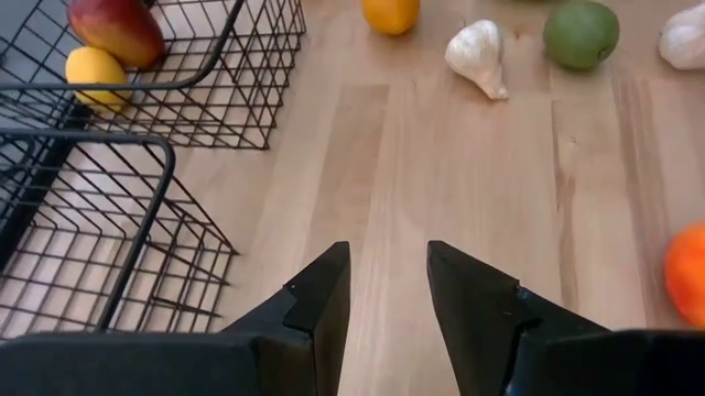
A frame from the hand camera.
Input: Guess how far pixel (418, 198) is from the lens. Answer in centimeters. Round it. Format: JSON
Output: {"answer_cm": 29}
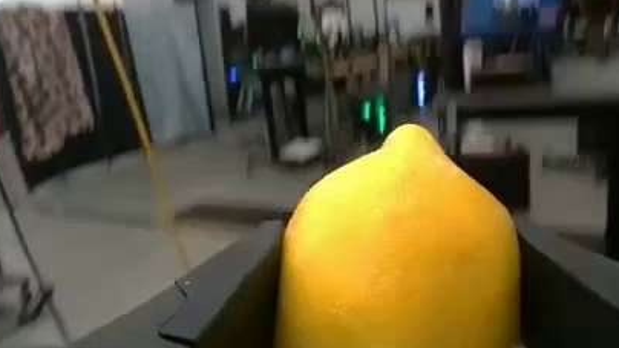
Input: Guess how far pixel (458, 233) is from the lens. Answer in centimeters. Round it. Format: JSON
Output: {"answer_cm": 8}
